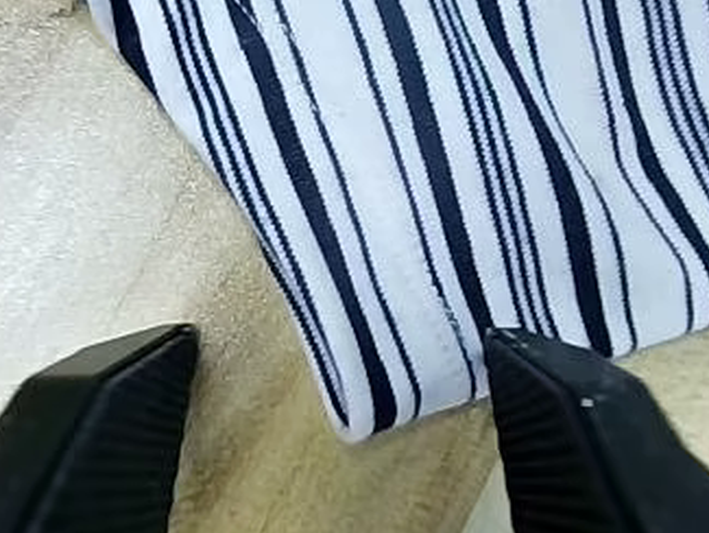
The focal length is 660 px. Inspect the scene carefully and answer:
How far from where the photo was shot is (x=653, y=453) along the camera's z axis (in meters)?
0.061

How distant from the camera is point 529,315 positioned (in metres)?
0.108

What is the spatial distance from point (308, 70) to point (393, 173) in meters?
0.021

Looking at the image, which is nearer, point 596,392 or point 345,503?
point 596,392

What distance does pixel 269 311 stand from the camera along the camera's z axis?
0.105 m

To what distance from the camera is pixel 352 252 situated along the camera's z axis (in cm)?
10.5

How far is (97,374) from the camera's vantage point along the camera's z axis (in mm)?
72

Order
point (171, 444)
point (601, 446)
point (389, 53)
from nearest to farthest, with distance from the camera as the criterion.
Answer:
point (601, 446), point (171, 444), point (389, 53)

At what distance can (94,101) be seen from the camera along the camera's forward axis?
108 mm

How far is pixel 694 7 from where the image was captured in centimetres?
12.0

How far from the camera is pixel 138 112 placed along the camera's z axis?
4.25 inches

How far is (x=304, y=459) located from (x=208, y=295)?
0.030 meters

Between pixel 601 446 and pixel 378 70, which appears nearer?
pixel 601 446

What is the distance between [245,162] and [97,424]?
52mm

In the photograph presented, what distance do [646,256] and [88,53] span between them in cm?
9.8

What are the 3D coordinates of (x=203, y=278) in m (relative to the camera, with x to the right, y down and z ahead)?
(-0.024, 0.002, 0.106)

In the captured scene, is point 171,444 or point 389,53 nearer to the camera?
point 171,444

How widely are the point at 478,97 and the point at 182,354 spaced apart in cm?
6.3

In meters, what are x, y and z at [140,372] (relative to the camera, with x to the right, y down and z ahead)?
(-0.025, 0.013, 0.078)

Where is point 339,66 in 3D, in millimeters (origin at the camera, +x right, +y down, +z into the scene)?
(-2, -31, 107)

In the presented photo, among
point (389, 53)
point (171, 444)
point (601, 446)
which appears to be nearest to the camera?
point (601, 446)

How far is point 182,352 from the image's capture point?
3.50 inches
